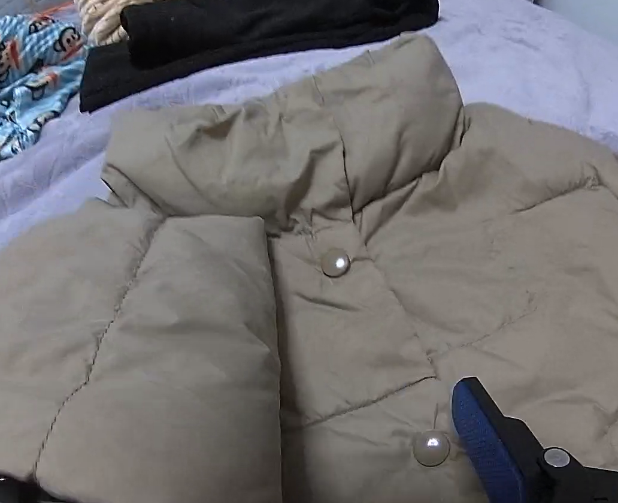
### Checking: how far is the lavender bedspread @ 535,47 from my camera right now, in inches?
Around 16.9 in.

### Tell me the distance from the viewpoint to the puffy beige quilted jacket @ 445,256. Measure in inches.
The depth is 7.1 in.

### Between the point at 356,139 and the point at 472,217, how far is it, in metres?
Roughly 0.083 m.

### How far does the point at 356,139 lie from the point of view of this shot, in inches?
Roughly 8.6 in.

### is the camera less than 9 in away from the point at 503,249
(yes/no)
Yes

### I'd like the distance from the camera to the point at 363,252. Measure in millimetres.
The camera is 187 mm from the point at 363,252.

